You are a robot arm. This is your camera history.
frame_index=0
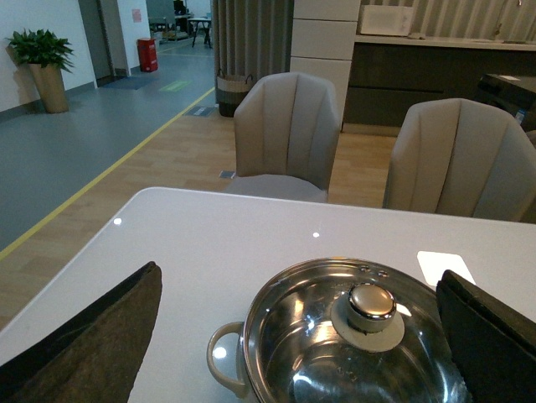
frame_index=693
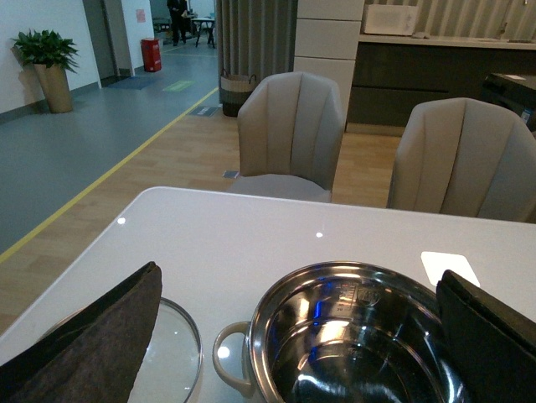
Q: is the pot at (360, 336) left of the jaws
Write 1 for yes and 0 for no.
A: 0
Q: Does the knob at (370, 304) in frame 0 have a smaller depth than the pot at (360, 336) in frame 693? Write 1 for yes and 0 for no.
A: 1
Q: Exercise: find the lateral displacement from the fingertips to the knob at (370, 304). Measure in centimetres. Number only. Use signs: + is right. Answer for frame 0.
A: 8.5
